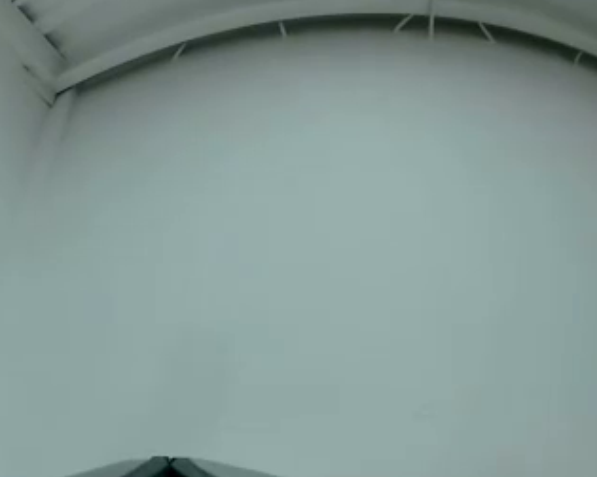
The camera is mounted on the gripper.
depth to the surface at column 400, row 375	749 mm
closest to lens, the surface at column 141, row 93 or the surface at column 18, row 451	The surface at column 18, row 451
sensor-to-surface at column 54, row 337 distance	748 mm
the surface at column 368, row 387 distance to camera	733 mm
